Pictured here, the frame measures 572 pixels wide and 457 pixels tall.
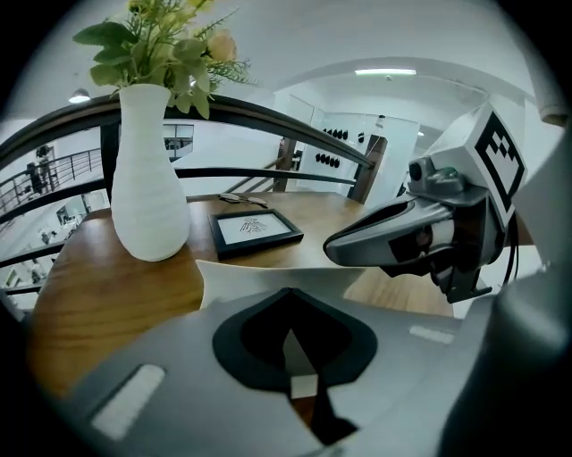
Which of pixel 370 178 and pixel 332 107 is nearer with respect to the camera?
pixel 370 178

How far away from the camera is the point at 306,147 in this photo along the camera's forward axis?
3.591 metres

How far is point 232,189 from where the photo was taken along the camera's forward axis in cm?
178.8

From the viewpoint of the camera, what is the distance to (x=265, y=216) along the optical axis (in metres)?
0.288

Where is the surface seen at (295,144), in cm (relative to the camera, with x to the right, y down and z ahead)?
(13.7, -135.0, 199.9)

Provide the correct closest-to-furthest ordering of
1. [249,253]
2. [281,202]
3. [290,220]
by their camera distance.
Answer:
[249,253] → [290,220] → [281,202]

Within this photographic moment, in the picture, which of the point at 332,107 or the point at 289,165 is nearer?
the point at 289,165

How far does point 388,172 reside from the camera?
235.3 cm

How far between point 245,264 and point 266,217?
13.4 centimetres

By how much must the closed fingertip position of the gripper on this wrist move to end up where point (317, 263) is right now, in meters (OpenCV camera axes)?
(0.040, 0.006, 0.095)

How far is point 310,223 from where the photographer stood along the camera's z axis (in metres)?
0.322

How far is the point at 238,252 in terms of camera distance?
0.181 m

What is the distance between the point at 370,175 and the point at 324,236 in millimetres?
1197

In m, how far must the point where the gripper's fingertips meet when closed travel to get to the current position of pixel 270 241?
0.109

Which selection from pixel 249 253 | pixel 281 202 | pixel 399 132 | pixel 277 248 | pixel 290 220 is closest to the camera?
pixel 249 253

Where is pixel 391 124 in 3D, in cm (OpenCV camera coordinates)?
(217.1, -213.8, 198.3)

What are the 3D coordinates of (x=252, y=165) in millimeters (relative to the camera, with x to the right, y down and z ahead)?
(-559, -991, 2039)

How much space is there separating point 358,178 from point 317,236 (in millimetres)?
1036

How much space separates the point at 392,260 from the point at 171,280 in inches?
8.63

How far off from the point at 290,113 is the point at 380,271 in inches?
150.07

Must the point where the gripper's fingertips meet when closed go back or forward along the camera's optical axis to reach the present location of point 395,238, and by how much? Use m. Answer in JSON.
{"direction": "back", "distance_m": 0.032}

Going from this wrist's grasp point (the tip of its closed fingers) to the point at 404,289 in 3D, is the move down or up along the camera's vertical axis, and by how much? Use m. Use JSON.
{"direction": "down", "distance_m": 0.057}

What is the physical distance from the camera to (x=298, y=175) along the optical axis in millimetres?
626

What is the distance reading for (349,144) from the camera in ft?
9.230

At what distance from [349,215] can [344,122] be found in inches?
144.02

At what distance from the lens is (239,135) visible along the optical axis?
3.036 m
